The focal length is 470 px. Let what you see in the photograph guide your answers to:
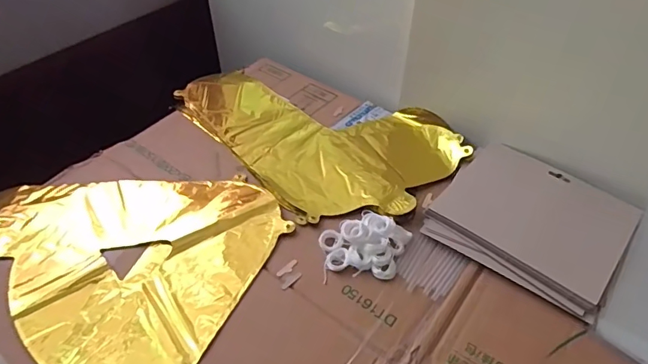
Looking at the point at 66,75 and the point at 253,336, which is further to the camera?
the point at 66,75

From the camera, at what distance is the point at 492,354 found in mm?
451

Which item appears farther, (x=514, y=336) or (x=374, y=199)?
(x=374, y=199)

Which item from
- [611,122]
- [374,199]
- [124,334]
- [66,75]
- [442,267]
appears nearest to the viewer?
[124,334]

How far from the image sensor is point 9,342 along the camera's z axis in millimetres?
451

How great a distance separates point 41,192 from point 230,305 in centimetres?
30.1

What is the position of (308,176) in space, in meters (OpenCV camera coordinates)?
(-0.020, -0.007, 0.610)

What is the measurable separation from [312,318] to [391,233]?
131 millimetres

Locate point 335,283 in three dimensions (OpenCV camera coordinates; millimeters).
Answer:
(12, 108, 503)

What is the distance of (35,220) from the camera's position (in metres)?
0.567

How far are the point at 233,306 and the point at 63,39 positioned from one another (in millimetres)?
786

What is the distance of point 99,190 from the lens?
1.935 ft

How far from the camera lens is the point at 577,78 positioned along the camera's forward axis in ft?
2.152

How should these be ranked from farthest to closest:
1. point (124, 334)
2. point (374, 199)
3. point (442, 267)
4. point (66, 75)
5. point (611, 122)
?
1. point (66, 75)
2. point (611, 122)
3. point (374, 199)
4. point (442, 267)
5. point (124, 334)

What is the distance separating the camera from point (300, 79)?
0.785 metres

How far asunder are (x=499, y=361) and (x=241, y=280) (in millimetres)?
266

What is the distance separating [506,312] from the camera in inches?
19.11

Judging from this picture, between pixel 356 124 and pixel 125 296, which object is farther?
pixel 356 124

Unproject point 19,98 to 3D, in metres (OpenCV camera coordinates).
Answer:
(-0.546, -0.150, 0.849)

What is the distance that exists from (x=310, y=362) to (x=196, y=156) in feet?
1.062

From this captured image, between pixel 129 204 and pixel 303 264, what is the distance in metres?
0.235

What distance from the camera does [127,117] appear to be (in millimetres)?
1038

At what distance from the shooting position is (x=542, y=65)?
0.665m
